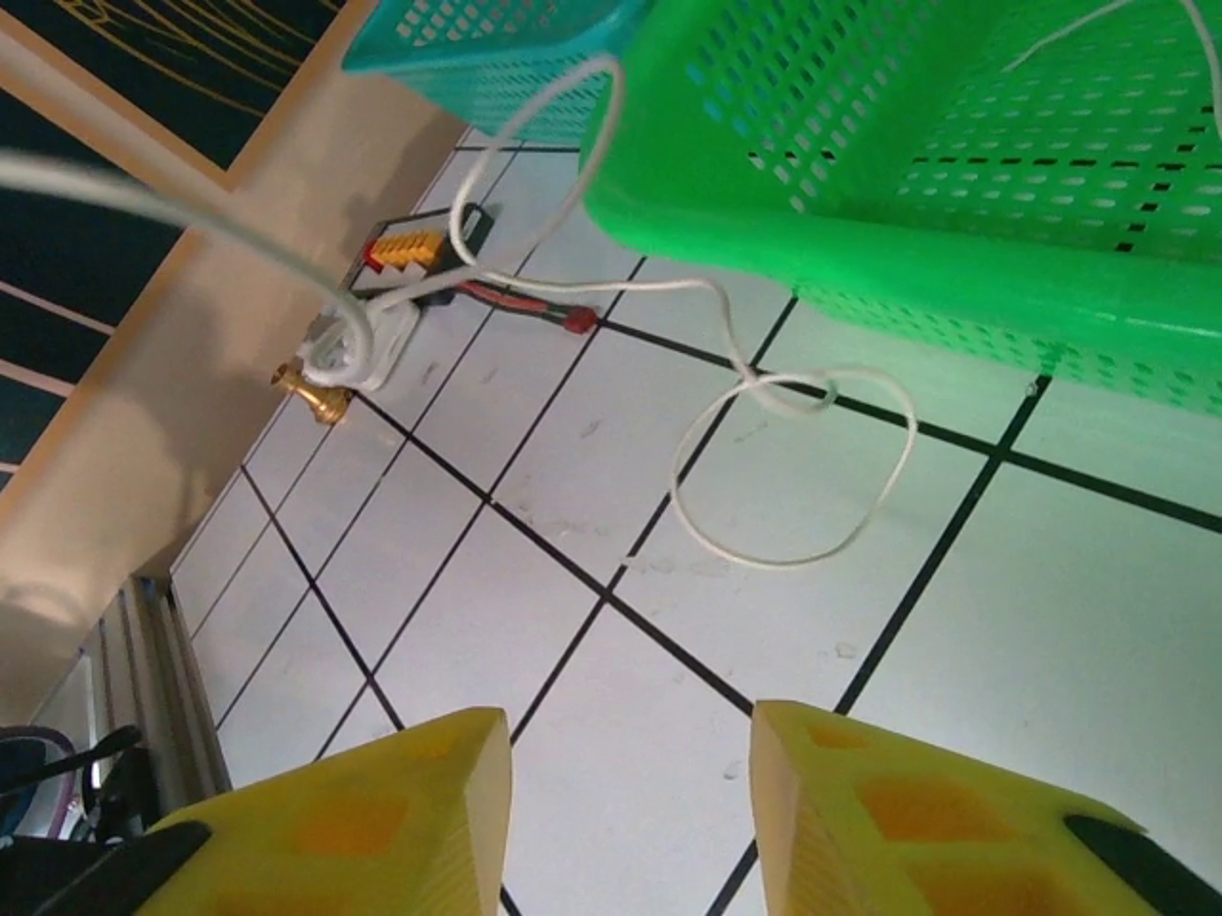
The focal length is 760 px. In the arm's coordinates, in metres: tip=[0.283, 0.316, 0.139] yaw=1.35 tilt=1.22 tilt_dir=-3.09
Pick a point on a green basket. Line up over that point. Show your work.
Green basket: at (846, 151)
Going straight down, the gripper lands at: (958, 880)
Offset right in the image ~ 0.037 m (measured parallel to the ground, though from here the point appears left of the landing spot)
Offset up in the image ~ 0.234 m
Image right, in the arm's axes = (cos(yaw), sin(yaw)) = (cos(1.35), sin(1.35)) = (0.219, 0.976)
Image up, in the arm's axes = (-sin(yaw), cos(yaw)) = (-0.976, 0.219)
Move = offset right * image right + offset up * image up = 0.037 * (0.219, 0.976) + 0.234 * (-0.976, 0.219) = (-0.220, 0.087) m
New position = tip + move = (0.283, 0.316) + (-0.220, 0.087) = (0.063, 0.403) m
Length of the move = sqrt((-0.220)**2 + 0.087**2) = 0.237 m
Lined up already (within 0.02 m)? 0.237 >= 0.02, so no
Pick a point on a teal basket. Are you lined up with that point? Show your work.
Teal basket: at (478, 58)
Going straight down, the gripper lands at: (958, 880)
Offset right in the image ~ -0.077 m
Offset up in the image ~ 0.310 m
Image right, in the arm's axes = (cos(yaw), sin(yaw)) = (cos(1.35), sin(1.35)) = (0.219, 0.976)
Image up, in the arm's axes = (-sin(yaw), cos(yaw)) = (-0.976, 0.219)
Move = offset right * image right + offset up * image up = -0.077 * (0.219, 0.976) + 0.310 * (-0.976, 0.219) = (-0.319, -0.007) m
New position = tip + move = (0.283, 0.316) + (-0.319, -0.007) = (-0.036, 0.309) m
Length of the move = sqrt((-0.319)**2 + (-0.007)**2) = 0.319 m
Lined up (within 0.02 m)? 0.319 >= 0.02, so no
